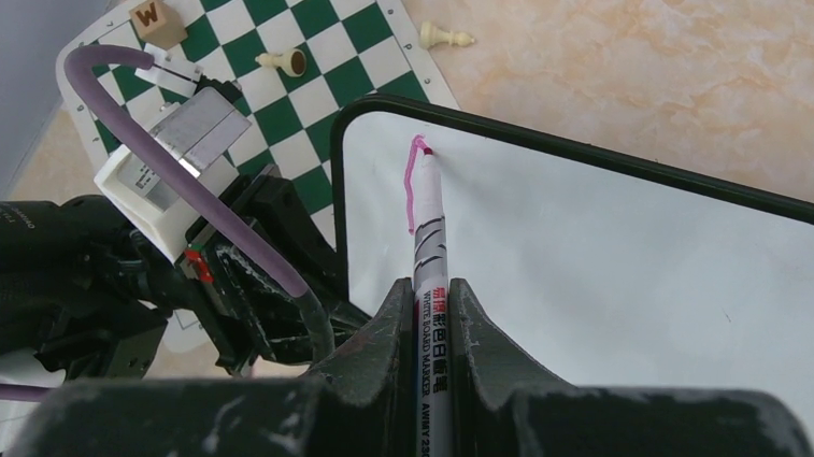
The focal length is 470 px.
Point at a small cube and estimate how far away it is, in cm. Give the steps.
Position in the image: (158, 26)
Edge pixels: (138, 36), (177, 13)
Span in the image = √((177 - 138)² + (36 - 13)²) = 45 px
True span ≈ 4.0 cm
Distance from the camera = focal length · true span / span in the image = 470 · 4.0 / 45 = 41.8 cm
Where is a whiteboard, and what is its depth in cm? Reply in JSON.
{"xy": [655, 286], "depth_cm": 18.6}
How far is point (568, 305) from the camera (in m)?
0.21
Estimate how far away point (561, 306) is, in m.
0.21
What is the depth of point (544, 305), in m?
0.21
